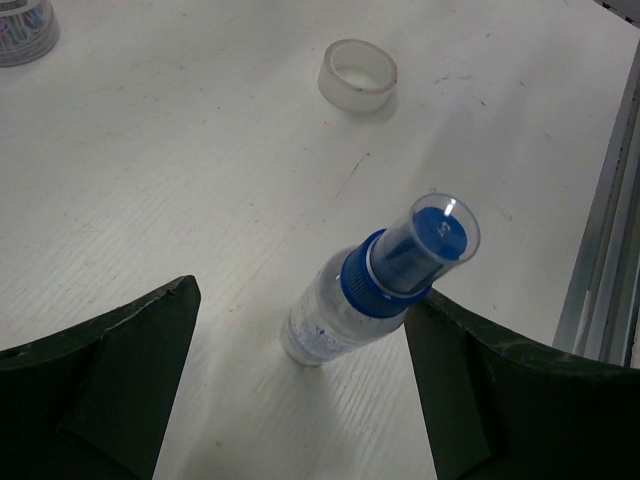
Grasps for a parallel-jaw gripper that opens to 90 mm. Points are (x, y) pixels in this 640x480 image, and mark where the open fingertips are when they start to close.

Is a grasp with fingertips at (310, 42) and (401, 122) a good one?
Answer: Yes

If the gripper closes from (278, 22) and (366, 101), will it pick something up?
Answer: No

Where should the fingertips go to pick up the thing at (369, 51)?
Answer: [[306, 59], [402, 102]]

